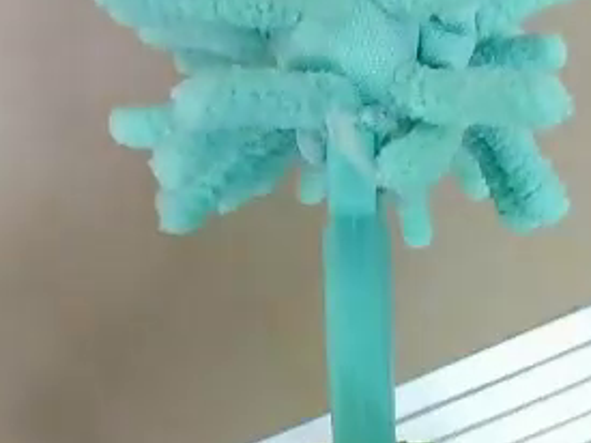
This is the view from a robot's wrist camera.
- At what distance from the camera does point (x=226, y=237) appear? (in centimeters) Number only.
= 29.5
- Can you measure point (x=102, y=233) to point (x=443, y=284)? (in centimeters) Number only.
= 13.6
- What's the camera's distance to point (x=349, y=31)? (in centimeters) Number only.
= 9.9
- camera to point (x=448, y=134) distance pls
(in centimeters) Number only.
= 10.6
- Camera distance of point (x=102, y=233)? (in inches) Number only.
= 11.4
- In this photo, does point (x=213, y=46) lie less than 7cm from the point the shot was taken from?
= no
